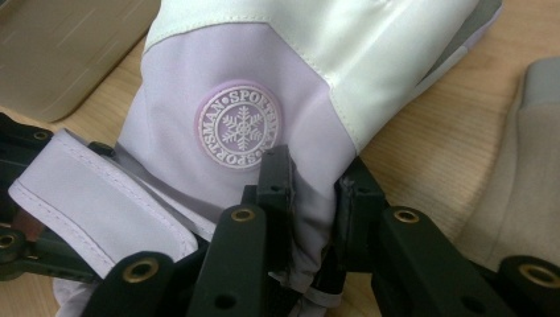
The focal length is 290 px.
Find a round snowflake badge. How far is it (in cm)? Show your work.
Position in the image: (239, 115)
Edge pixels: (209, 155), (270, 94)
Size in the image = √((270 − 209)² + (155 − 94)²) = 86 px
Actual size ≈ 2.7 cm
Depth = focal length × actual size ÷ size in the image = 290 × 2.7 ÷ 86 = 9.1 cm
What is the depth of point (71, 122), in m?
0.225
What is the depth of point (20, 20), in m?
0.177
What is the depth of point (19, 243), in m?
0.084
